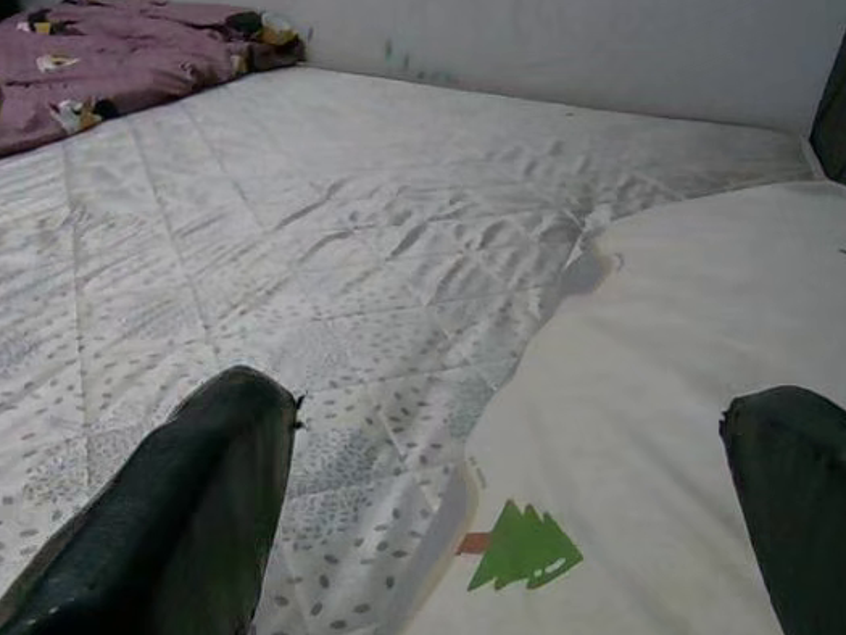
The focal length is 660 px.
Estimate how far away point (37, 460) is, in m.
0.432
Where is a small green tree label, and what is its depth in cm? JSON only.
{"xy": [521, 547], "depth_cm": 23.8}
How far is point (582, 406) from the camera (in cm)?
28.6
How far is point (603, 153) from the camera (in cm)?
105.2
